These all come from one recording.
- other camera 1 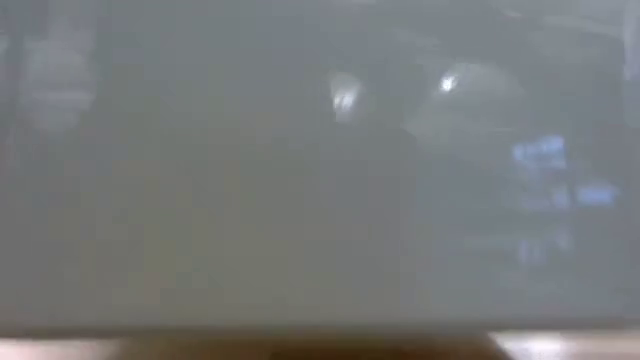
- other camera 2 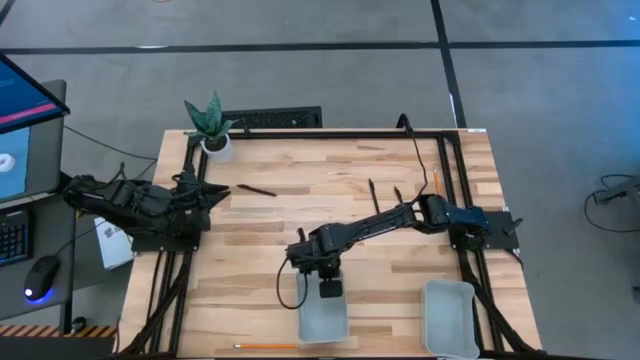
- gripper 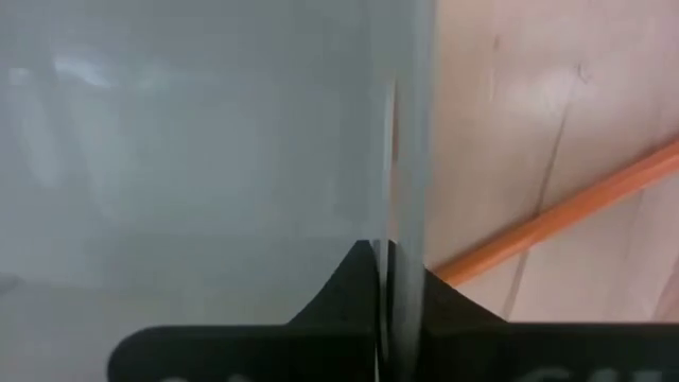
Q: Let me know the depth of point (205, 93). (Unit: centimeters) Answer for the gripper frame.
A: approximately 11.2cm
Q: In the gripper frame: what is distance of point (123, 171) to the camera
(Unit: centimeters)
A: approximately 12.3cm
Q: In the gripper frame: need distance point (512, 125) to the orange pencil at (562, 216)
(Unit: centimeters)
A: approximately 3.5cm
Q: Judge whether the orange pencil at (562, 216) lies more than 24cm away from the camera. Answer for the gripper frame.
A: no
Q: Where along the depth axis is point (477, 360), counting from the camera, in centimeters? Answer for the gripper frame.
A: approximately 4.2cm
